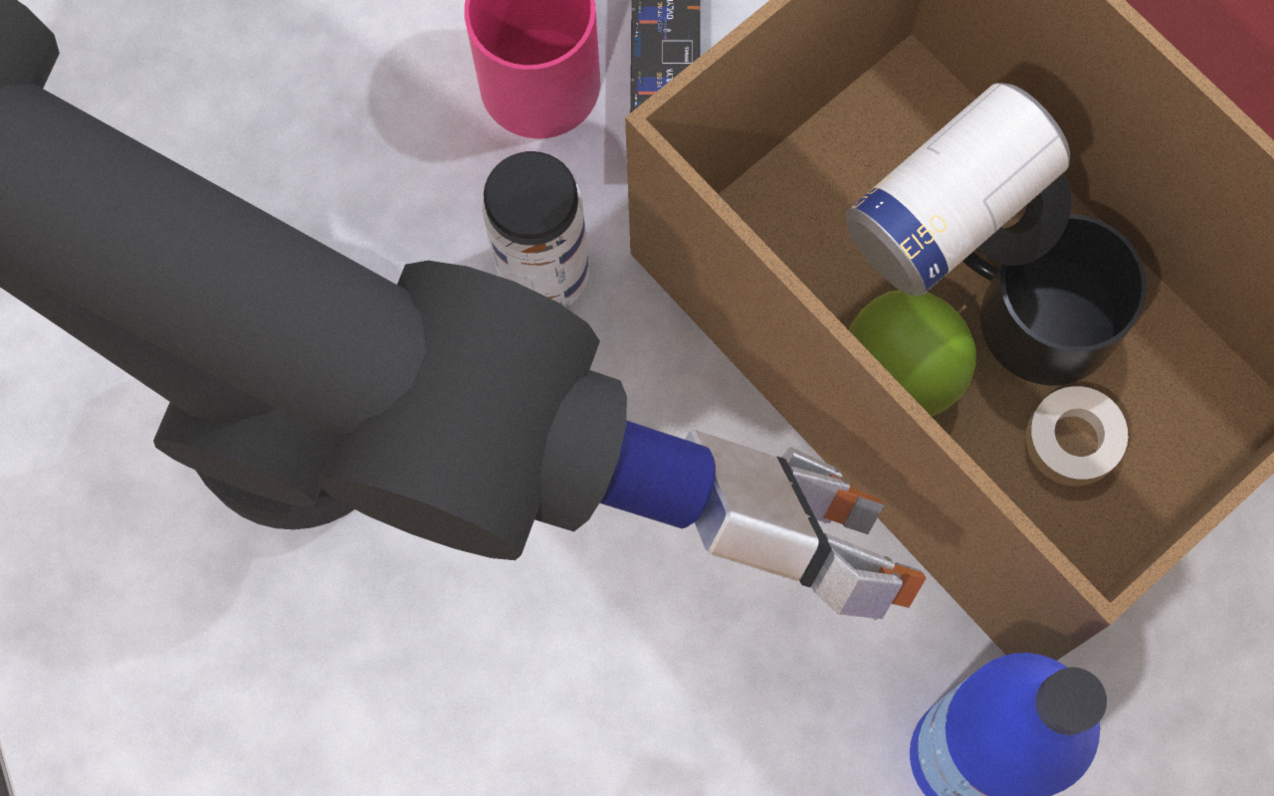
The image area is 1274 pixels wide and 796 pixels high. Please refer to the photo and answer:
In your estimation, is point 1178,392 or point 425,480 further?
point 1178,392

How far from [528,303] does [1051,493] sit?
1.567ft

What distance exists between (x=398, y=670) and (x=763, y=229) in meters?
0.38

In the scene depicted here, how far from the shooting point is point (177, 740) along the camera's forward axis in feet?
3.83

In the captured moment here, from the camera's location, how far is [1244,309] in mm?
1178

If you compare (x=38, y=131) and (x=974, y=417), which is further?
(x=974, y=417)

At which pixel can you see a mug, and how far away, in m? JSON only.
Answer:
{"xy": [1063, 303], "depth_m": 1.234}

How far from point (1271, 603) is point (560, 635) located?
1.483ft

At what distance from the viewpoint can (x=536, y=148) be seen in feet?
4.18

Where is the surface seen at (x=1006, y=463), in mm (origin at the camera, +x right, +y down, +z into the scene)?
(240, 42, 1209)

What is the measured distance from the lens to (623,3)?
1305 millimetres

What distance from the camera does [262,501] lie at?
1.17 meters

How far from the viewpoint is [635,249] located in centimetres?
123.4

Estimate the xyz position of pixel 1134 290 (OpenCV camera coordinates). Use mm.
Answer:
(315, -68, 1180)

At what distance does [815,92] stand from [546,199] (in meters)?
0.23

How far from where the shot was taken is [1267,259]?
1.11 m

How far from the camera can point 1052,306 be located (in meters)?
1.23

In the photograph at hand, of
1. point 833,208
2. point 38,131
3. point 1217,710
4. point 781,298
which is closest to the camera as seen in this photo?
point 38,131

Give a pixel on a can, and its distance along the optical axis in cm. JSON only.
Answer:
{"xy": [958, 188], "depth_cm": 105.5}
